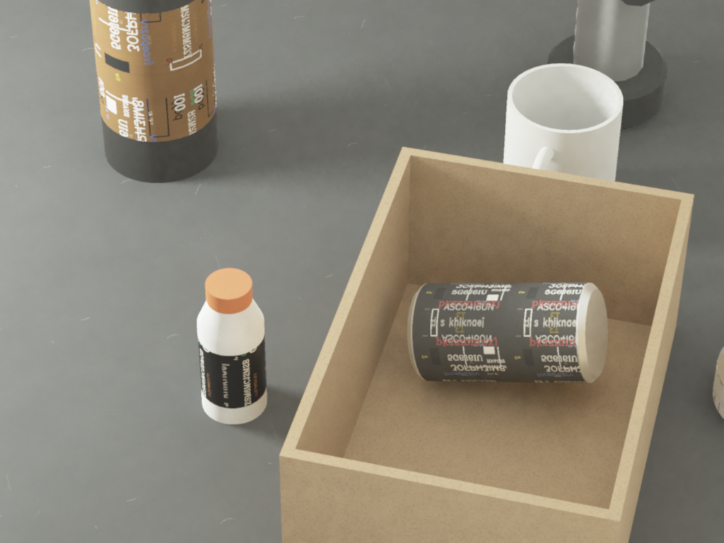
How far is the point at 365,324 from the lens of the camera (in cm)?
139.4

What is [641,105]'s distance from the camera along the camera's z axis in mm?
1653

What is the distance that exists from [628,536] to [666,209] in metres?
0.229

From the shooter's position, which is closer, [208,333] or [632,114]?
[208,333]

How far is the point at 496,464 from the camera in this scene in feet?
4.571

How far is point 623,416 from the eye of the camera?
1.427 meters

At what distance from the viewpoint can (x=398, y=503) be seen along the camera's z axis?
4.063ft

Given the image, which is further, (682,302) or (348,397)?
(682,302)

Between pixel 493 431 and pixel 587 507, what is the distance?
21.3cm

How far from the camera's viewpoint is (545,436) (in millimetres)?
1412

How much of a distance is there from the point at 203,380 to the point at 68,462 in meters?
0.104

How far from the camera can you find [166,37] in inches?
60.18

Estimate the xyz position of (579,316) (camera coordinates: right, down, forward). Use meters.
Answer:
(0.140, 0.029, 1.371)

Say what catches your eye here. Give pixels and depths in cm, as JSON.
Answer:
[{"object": "can", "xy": [508, 332], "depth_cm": 138.6}]

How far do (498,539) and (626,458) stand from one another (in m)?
0.088

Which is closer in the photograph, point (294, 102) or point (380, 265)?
point (380, 265)

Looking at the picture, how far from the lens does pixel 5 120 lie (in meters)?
1.673

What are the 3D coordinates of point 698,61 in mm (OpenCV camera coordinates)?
(274, -171, 1735)
